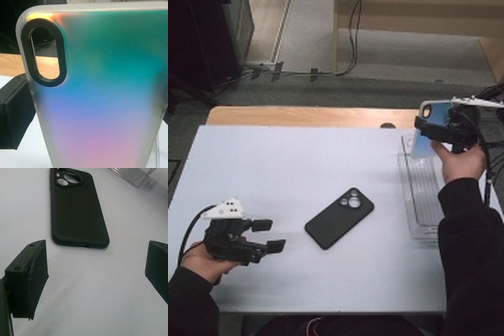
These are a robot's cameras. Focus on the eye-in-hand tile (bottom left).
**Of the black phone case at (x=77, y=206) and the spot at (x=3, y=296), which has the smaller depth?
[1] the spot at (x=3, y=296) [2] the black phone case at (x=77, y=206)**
[1] the spot at (x=3, y=296)

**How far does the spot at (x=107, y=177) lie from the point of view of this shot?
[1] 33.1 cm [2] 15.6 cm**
[1] 33.1 cm

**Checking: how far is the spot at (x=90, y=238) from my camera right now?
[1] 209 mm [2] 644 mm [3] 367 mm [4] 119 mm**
[1] 209 mm

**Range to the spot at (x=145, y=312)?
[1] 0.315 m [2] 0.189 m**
[2] 0.189 m

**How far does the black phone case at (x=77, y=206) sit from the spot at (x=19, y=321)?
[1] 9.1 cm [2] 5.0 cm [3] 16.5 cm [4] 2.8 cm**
[3] 16.5 cm

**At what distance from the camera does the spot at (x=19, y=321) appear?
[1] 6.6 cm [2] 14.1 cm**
[2] 14.1 cm

